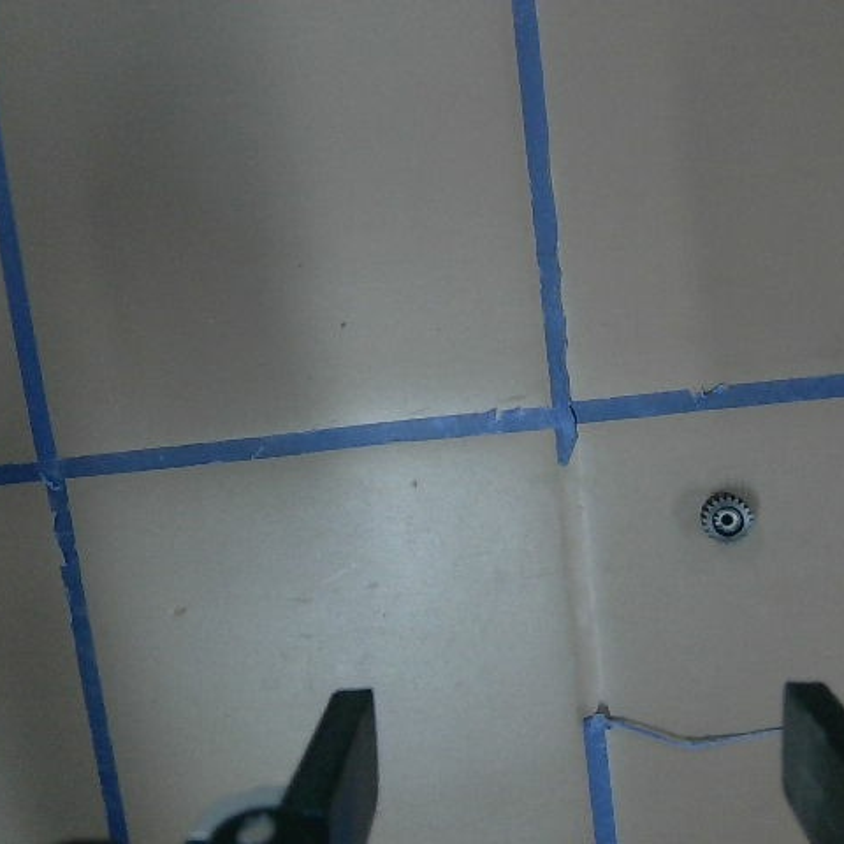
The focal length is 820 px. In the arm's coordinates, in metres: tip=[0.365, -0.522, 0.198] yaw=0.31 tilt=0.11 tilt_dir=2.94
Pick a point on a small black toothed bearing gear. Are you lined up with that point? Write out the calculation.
Small black toothed bearing gear: at (725, 517)
Spot straight below the gripper: (588, 525)
Offset right in the image: about 0.059 m
Offset up in the image: about 0.003 m
Image right, in the arm's axes = (cos(yaw), sin(yaw)) = (cos(0.31), sin(0.31)) = (0.952, 0.305)
Image up, in the arm's axes = (-sin(yaw), cos(yaw)) = (-0.305, 0.952)
Move = offset right * image right + offset up * image up = 0.059 * (0.952, 0.305) + 0.003 * (-0.305, 0.952) = (0.055, 0.021) m
Target = tip + move = (0.365, -0.522) + (0.055, 0.021) = (0.420, -0.501) m
Distance to move = sqrt(0.055^2 + 0.021^2) = 0.059 m
Lined up (within 0.02 m)? 0.059 >= 0.02, so no
